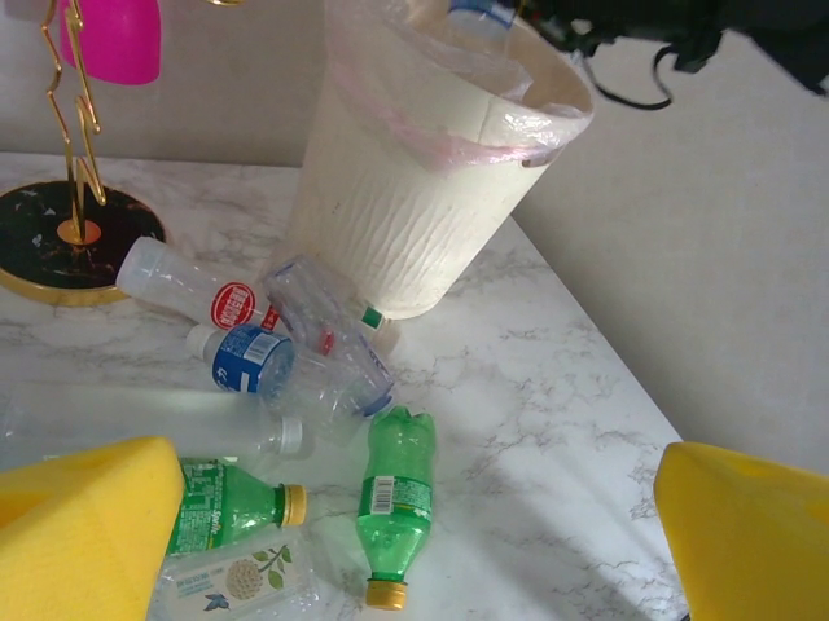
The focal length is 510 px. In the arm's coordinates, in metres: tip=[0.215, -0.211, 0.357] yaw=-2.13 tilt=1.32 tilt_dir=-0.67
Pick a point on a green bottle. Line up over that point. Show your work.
Green bottle: pixel (395, 497)
Where the gripper would land: below the picture
Error right in the picture ≈ 0.110 m
Error up in the picture ≈ 0.133 m
Picture right, in the arm's axes = (cos(yaw), sin(yaw)) = (cos(-2.13), sin(-2.13)) = (-0.531, -0.848)
Picture up, in the arm's axes = (-sin(yaw), cos(yaw)) = (0.848, -0.531)
Move = error right × picture right + error up × picture up = 0.110 × (-0.531, -0.848) + 0.133 × (0.848, -0.531) = (0.054, -0.164) m
New position = tip + move = (0.215, -0.211) + (0.054, -0.164) = (0.269, -0.375) m
Length of the move = √(0.054² + (-0.164)²) = 0.173 m
Already lined up (within 0.02 m)? 0.173 ≥ 0.02, so no
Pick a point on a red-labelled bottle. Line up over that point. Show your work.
Red-labelled bottle: pixel (233, 303)
Where the gripper would land: below the picture
Error right in the picture ≈ -0.058 m
Error up in the picture ≈ 0.285 m
Picture right, in the arm's axes = (cos(yaw), sin(yaw)) = (cos(-2.13), sin(-2.13)) = (-0.531, -0.848)
Picture up, in the arm's axes = (-sin(yaw), cos(yaw)) = (0.848, -0.531)
Move = error right × picture right + error up × picture up = -0.058 × (-0.531, -0.848) + 0.285 × (0.848, -0.531) = (0.272, -0.102) m
New position = tip + move = (0.215, -0.211) + (0.272, -0.102) = (0.487, -0.313) m
Length of the move = √(0.272² + (-0.102)²) = 0.290 m
Already lined up (within 0.02 m)? 0.290 ≥ 0.02, so no
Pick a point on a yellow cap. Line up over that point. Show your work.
Yellow cap: pixel (295, 505)
Where the gripper would land: below the picture
Error right in the picture ≈ 0.035 m
Error up in the picture ≈ 0.117 m
Picture right, in the arm's axes = (cos(yaw), sin(yaw)) = (cos(-2.13), sin(-2.13)) = (-0.531, -0.848)
Picture up, in the arm's axes = (-sin(yaw), cos(yaw)) = (0.848, -0.531)
Move = error right × picture right + error up × picture up = 0.035 × (-0.531, -0.848) + 0.117 × (0.848, -0.531) = (0.081, -0.092) m
New position = tip + move = (0.215, -0.211) + (0.081, -0.092) = (0.296, -0.303) m
Length of the move = √(0.081² + (-0.092)²) = 0.123 m
Already lined up (within 0.02 m)? 0.123 ≥ 0.02, so no
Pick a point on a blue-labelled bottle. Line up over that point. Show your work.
Blue-labelled bottle: pixel (245, 359)
Where the gripper would land: below the picture
Error right in the picture ≈ -0.033 m
Error up in the picture ≈ 0.222 m
Picture right, in the arm's axes = (cos(yaw), sin(yaw)) = (cos(-2.13), sin(-2.13)) = (-0.531, -0.848)
Picture up, in the arm's axes = (-sin(yaw), cos(yaw)) = (0.848, -0.531)
Move = error right × picture right + error up × picture up = -0.033 × (-0.531, -0.848) + 0.222 × (0.848, -0.531) = (0.206, -0.090) m
New position = tip + move = (0.215, -0.211) + (0.206, -0.090) = (0.421, -0.301) m
Length of the move = √(0.206² + (-0.090)²) = 0.225 m
Already lined up (within 0.02 m)? 0.225 ≥ 0.02, so no
